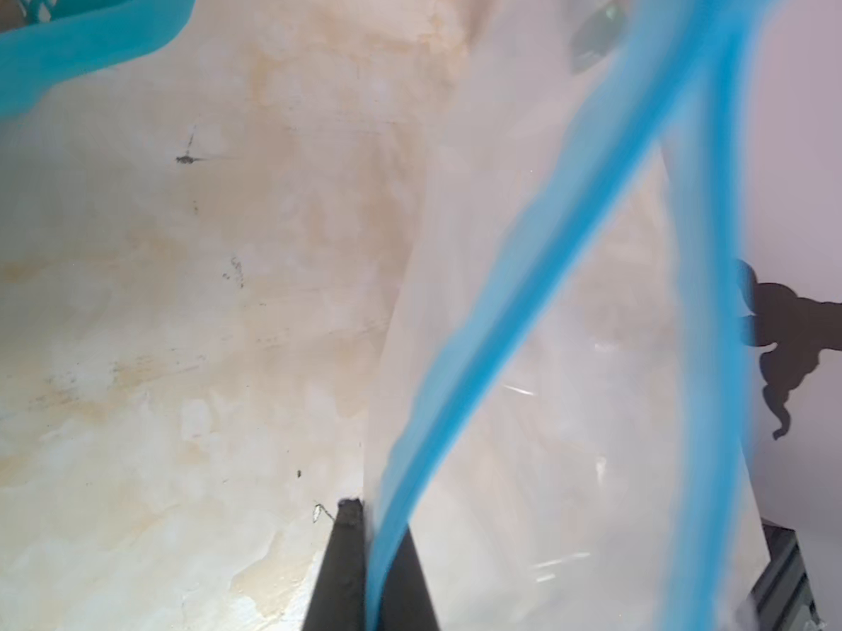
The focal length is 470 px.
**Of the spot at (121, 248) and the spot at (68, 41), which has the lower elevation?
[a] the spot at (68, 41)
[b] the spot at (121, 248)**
b

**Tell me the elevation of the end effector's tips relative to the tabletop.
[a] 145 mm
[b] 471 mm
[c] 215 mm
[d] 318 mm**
a

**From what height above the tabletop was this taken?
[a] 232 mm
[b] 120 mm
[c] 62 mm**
a

